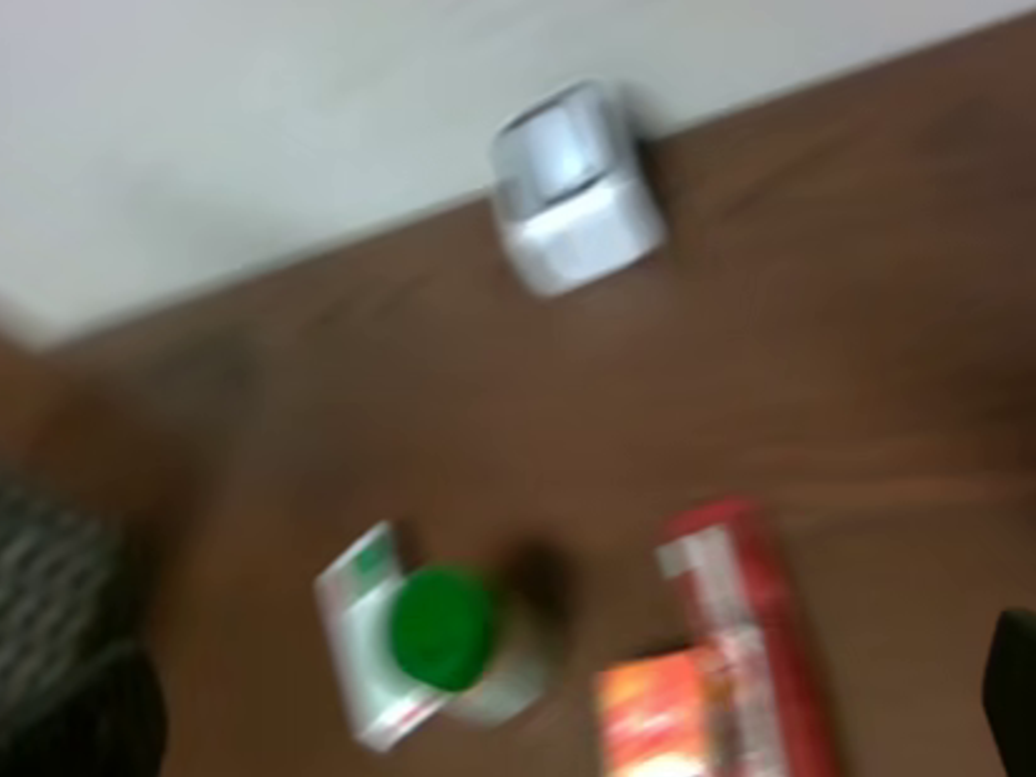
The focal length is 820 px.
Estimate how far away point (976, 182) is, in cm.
48.2
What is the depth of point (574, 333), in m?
0.58
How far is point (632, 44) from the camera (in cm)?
58.5
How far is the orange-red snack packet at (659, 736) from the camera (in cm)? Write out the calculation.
Actual size: about 5.0 cm
Opposite edges: (605, 742), (707, 732)
Apparent size = sqrt((707 - 605)^2 + (742 - 732)^2) = 102 px
Depth = focal length * actual size / apparent size = 820 * 5.0 / 102 = 40.2 cm
